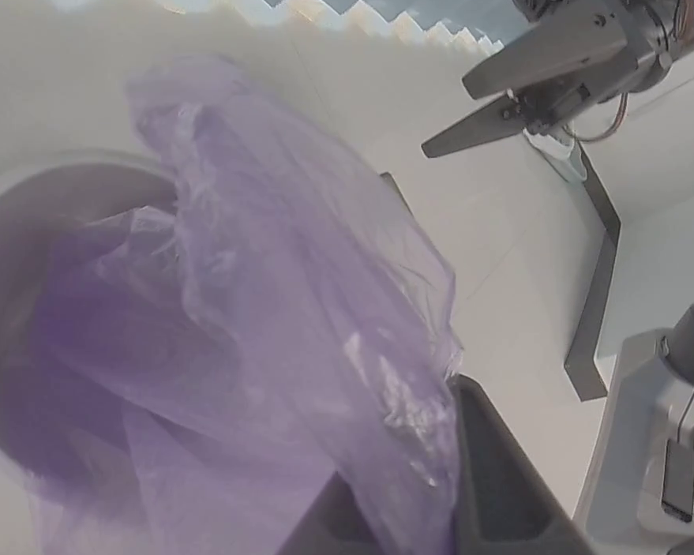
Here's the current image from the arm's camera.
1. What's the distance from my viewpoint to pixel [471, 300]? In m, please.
roughly 0.910 m
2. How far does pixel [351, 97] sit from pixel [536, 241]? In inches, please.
roughly 30.8 in
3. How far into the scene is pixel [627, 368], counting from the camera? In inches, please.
roughly 15.2 in
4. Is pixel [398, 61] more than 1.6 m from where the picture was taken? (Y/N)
N
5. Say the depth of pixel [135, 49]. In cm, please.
roughly 54.2 cm
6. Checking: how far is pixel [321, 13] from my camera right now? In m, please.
roughly 0.857 m
